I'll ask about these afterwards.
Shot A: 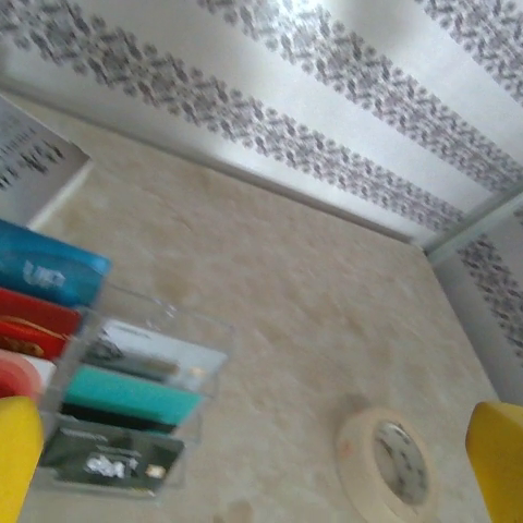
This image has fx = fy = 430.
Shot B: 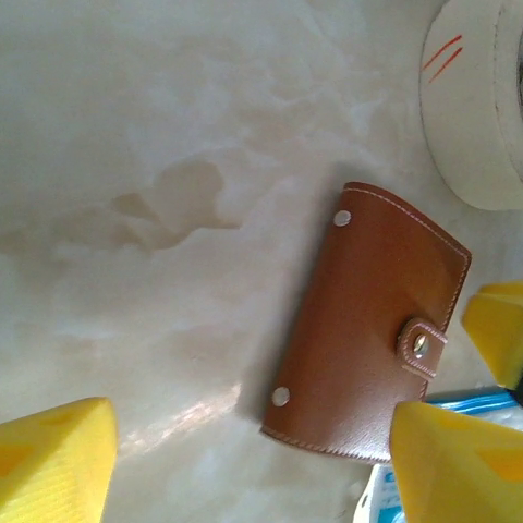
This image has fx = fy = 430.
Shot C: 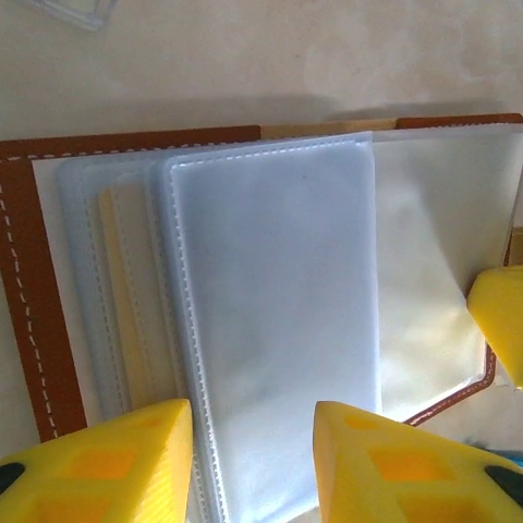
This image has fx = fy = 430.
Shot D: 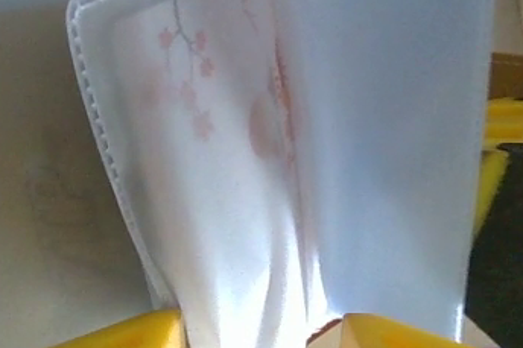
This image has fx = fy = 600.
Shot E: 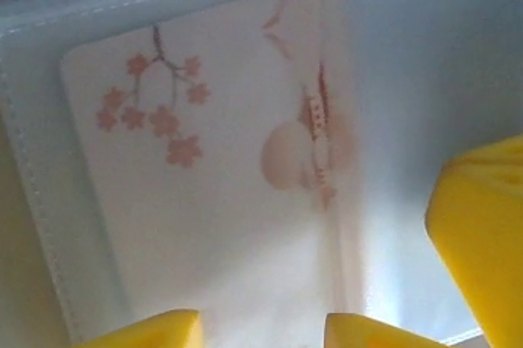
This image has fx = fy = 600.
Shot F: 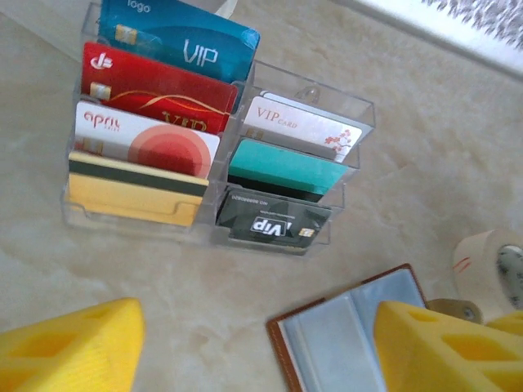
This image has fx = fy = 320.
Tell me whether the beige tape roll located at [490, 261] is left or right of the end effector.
right
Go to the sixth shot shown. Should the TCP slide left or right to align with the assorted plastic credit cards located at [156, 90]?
left
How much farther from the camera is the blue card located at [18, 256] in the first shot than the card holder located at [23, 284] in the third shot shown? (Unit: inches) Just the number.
6.2
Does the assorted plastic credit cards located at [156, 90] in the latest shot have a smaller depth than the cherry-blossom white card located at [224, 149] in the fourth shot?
Nope
